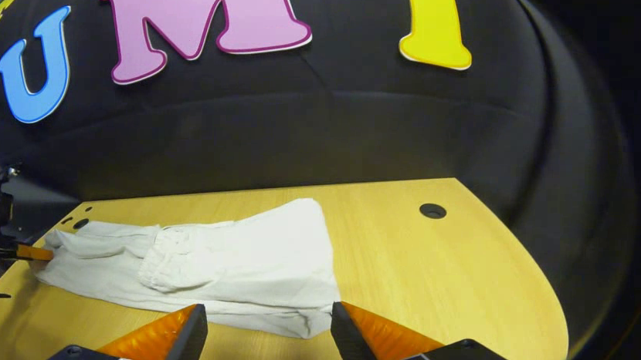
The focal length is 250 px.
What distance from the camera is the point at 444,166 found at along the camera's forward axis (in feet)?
1.765

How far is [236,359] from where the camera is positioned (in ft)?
0.596

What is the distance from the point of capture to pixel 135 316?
0.205m

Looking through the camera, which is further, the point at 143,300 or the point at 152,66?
the point at 152,66

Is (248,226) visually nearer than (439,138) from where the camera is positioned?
Yes

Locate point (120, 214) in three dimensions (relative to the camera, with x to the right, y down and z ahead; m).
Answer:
(-0.508, 0.093, 0.477)

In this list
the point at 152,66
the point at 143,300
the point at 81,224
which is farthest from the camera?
the point at 81,224

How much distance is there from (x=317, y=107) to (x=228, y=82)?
0.166m

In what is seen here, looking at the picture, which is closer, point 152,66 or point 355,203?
point 152,66

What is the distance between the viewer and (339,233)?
1.327ft

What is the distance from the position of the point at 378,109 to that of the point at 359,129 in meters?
0.060

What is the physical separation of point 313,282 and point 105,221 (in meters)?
0.570

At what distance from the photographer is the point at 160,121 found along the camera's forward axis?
397mm

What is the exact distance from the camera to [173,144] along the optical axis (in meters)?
0.438

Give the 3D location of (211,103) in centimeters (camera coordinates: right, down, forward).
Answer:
(-18.9, -16.2, 39.6)

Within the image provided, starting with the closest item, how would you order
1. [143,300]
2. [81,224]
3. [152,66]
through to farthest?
[143,300] < [152,66] < [81,224]

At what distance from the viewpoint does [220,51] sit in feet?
1.117

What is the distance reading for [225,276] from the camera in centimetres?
26.9

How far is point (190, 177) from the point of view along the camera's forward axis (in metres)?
0.502

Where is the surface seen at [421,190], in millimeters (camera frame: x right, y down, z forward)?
(227, 20, 521)

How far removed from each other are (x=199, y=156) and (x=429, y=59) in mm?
513

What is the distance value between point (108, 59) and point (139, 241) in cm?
40.6

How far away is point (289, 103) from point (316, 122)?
64 mm
